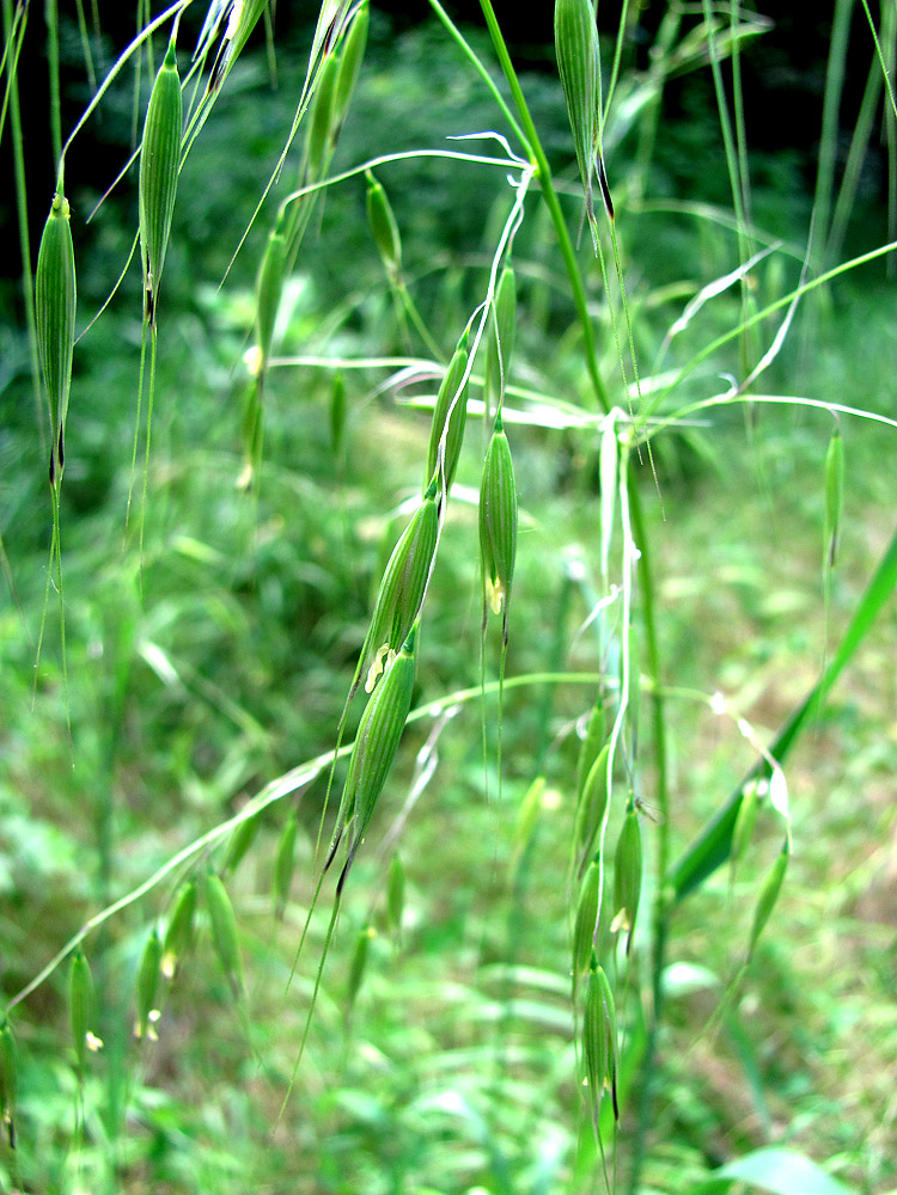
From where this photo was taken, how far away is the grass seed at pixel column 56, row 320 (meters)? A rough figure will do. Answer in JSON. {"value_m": 0.12}
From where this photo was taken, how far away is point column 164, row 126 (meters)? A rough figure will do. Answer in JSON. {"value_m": 0.12}
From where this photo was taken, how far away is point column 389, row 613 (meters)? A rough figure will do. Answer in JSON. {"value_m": 0.12}
